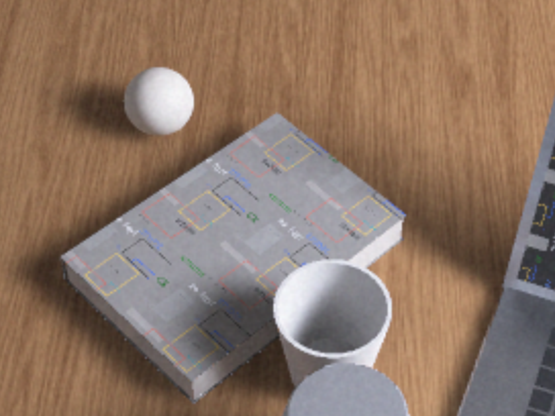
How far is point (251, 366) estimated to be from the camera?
38.08 inches

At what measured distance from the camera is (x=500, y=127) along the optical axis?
1.12m

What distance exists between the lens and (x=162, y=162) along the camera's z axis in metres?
1.09

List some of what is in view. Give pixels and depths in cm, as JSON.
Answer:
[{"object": "book", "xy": [227, 251], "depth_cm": 99.4}, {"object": "ball", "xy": [158, 100], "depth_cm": 106.6}, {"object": "cup", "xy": [331, 317], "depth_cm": 96.1}]

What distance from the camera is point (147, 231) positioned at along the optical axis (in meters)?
1.01

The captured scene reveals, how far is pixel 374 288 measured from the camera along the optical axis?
0.92m

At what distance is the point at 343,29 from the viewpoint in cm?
119.1
